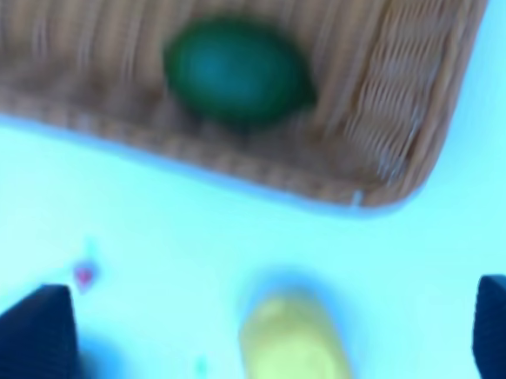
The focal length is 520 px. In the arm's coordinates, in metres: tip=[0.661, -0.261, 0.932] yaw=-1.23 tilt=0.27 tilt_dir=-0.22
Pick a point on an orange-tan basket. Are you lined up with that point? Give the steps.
Orange-tan basket: at (76, 31)
Where the gripper would land: (217, 168)
Error right in the image ≈ -0.077 m
Error up in the image ≈ 0.079 m
Image right, in the arm's axes = (cos(yaw), sin(yaw)) = (cos(-1.23), sin(-1.23)) = (0.334, -0.942)
Image up, in the arm's axes = (-sin(yaw), cos(yaw)) = (0.942, 0.334)
Move = error right × image right + error up × image up = -0.077 × (0.334, -0.942) + 0.079 × (0.942, 0.334) = (0.049, 0.099) m
New position = tip + move = (0.661, -0.261) + (0.049, 0.099) = (0.710, -0.162) m
Length of the move = √(0.049² + 0.099²) = 0.110 m
Lined up (within 0.02 m)? 0.110 ≥ 0.02, so no
